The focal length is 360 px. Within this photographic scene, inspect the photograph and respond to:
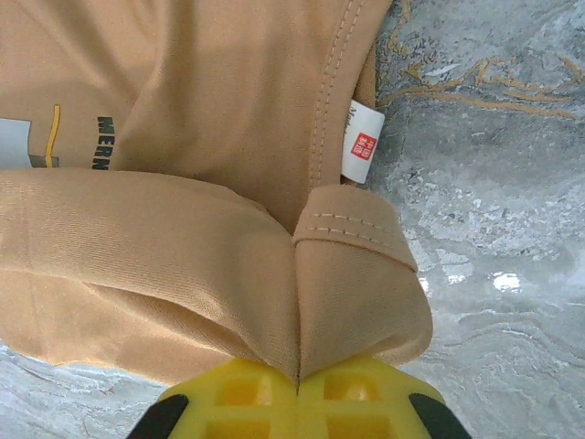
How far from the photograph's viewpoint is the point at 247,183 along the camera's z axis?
14.7cm

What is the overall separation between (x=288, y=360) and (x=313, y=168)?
7.9cm

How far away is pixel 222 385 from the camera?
0.228 ft

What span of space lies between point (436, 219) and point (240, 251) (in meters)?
0.084

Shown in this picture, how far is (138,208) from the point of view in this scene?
106mm

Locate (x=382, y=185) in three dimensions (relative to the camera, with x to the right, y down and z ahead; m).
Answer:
(0.035, -0.014, 0.143)

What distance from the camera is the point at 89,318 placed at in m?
0.147

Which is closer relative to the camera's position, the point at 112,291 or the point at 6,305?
the point at 112,291

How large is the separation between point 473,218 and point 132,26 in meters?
0.157

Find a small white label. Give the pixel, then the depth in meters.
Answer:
(363, 145), 0.130 meters

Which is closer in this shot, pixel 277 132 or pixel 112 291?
pixel 112 291

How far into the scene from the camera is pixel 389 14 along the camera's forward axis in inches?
4.79

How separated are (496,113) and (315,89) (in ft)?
0.212

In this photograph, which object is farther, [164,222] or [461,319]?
[461,319]

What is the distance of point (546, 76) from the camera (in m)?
0.117

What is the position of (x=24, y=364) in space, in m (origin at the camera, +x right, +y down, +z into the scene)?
(-0.188, 0.101, 0.246)

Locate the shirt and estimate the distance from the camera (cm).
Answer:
[184, 257], 9.3 cm

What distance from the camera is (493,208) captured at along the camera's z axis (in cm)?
13.5

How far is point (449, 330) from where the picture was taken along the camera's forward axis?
6.20 inches
